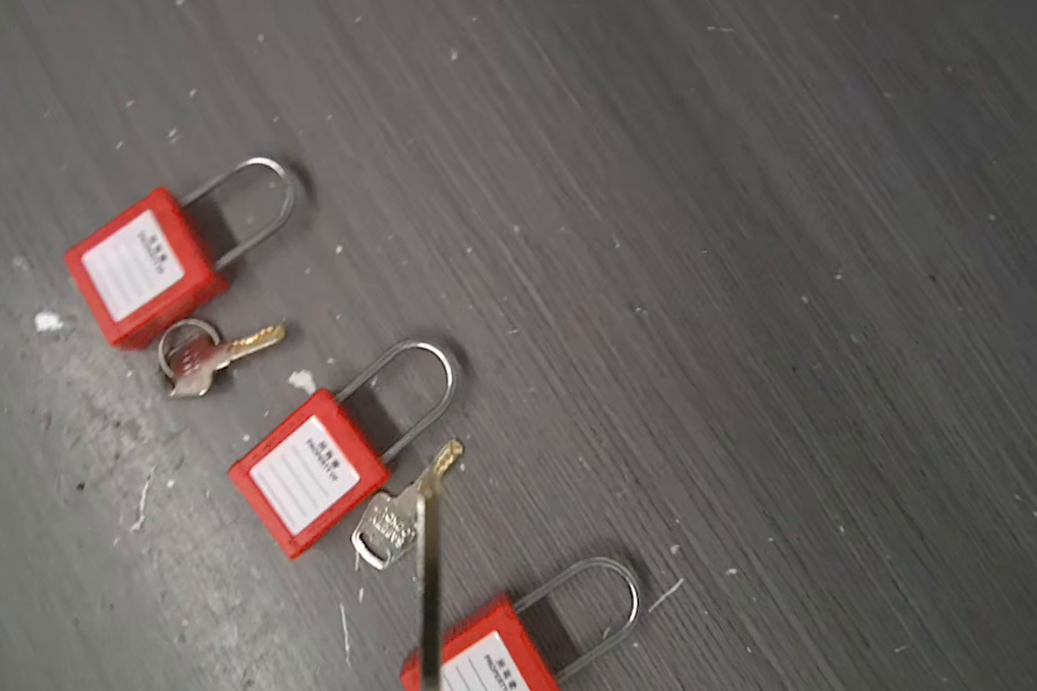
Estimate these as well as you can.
Question: The length of the red padlock at (145, 272) is what?
Answer: 87 millimeters

Question: distance from the silver key at (200, 358) to the red padlock at (145, 272)?
Answer: 35 millimeters

